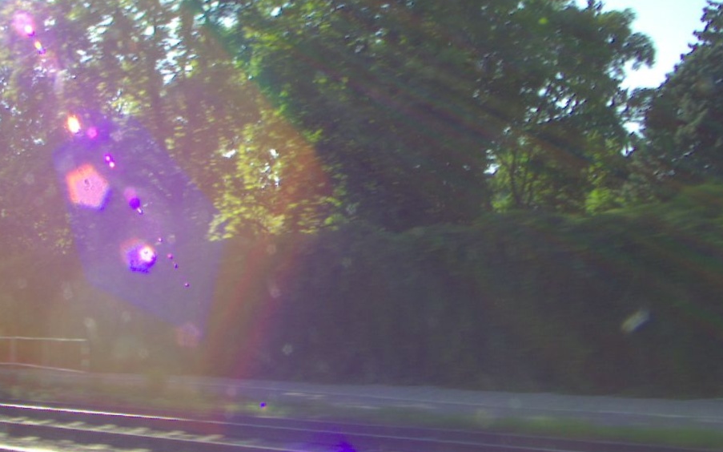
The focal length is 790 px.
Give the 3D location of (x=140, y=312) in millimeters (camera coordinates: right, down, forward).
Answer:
(-5382, 1984, 18581)

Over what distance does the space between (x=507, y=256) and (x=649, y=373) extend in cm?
301

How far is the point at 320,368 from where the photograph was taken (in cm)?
1591

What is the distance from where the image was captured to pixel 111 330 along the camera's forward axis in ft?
61.5

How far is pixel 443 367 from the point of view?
1556cm

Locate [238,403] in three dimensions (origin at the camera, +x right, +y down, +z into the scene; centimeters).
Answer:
(-191, 266, 1205)

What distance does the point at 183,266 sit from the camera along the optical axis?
18.1 m

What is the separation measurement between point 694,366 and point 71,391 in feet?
34.4

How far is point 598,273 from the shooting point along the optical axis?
14.5 m

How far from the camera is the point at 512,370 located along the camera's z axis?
15.0m

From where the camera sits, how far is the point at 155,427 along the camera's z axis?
1076cm

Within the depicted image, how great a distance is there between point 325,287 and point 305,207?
695 cm

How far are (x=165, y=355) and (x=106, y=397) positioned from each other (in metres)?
5.38

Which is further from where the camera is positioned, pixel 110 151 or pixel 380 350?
pixel 110 151

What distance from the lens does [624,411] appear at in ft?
40.4

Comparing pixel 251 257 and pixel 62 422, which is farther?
pixel 251 257

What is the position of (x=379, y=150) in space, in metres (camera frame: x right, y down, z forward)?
(0.40, -1.95, 22.32)

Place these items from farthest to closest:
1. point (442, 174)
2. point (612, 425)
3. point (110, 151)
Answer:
point (442, 174) > point (110, 151) > point (612, 425)

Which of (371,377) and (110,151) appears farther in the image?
(110,151)

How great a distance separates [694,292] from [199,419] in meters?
8.18

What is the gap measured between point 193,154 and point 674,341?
12.6 meters

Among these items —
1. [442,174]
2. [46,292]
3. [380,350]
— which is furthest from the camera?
[442,174]

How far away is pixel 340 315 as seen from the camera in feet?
54.1
